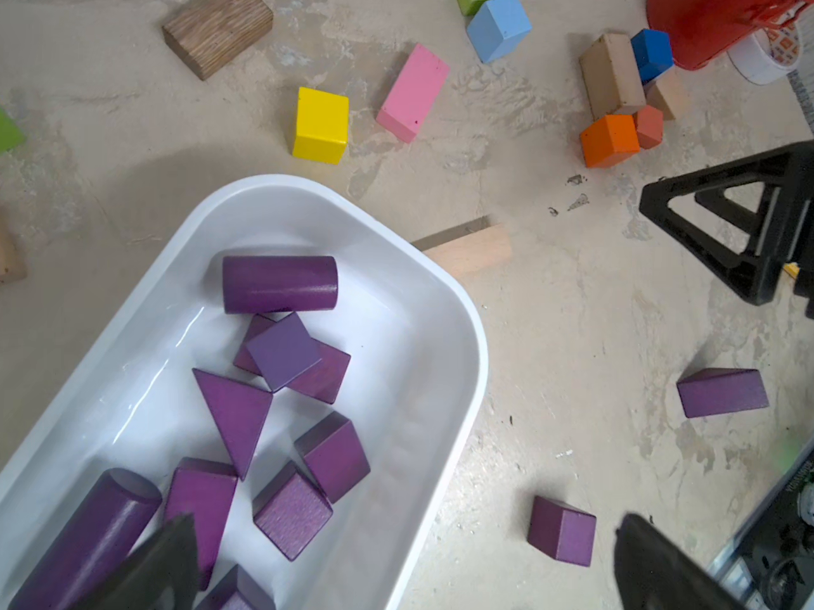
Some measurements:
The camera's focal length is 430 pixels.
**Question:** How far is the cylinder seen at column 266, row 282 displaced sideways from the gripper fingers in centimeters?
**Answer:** left by 7.4

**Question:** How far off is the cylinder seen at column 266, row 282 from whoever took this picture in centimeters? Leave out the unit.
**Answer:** 22.2

